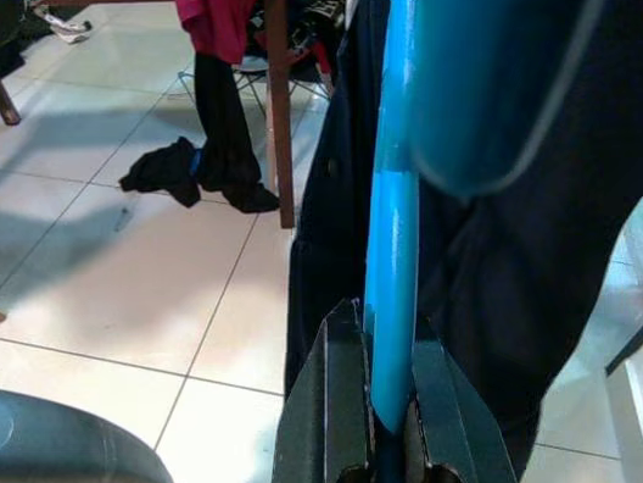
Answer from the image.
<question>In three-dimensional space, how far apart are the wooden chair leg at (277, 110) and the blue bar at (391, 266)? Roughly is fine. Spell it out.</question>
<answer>One hundred nine centimetres.</answer>
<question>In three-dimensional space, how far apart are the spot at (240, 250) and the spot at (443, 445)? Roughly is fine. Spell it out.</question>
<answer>One hundred fourteen centimetres.</answer>
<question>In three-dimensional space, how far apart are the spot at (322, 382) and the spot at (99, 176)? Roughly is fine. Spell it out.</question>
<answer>One hundred fifty-two centimetres.</answer>
